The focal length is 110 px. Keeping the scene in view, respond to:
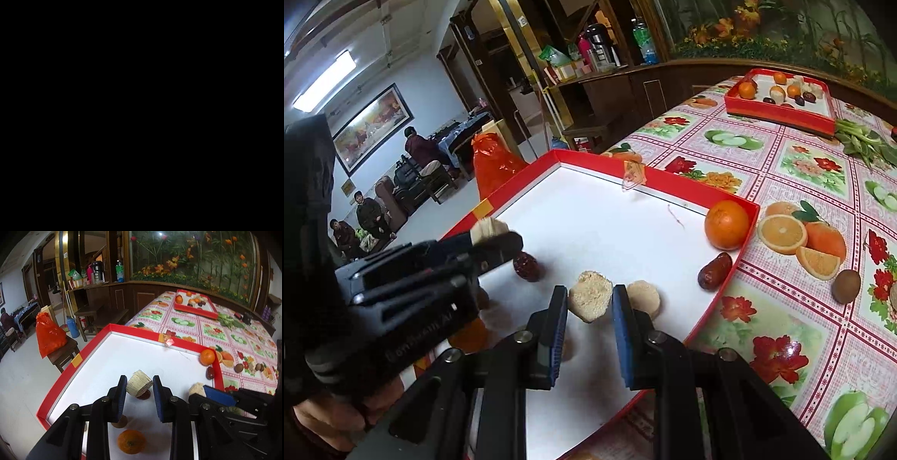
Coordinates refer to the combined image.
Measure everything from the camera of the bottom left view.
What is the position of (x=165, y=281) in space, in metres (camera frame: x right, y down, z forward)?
(0.318, -0.837, 1.112)

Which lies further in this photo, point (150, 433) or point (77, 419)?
point (150, 433)

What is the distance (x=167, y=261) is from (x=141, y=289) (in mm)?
512

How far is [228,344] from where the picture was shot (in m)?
0.262

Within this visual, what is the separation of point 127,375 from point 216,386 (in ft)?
0.538

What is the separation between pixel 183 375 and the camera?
0.186 m

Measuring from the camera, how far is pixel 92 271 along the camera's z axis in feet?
4.147

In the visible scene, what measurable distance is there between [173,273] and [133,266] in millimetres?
519

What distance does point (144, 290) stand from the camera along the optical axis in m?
1.231

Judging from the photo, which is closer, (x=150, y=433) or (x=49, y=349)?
(x=150, y=433)

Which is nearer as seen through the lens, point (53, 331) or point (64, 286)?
point (53, 331)

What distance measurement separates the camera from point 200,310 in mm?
375

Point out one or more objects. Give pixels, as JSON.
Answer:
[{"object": "brown fruit", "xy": [120, 423]}, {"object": "dark red date", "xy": [144, 396]}]

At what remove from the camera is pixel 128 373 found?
188 mm

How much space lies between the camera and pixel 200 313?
38.2 centimetres

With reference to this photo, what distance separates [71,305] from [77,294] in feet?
0.759

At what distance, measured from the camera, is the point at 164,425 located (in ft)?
0.392

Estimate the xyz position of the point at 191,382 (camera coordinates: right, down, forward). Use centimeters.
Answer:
(9.3, 5.8, 17.3)
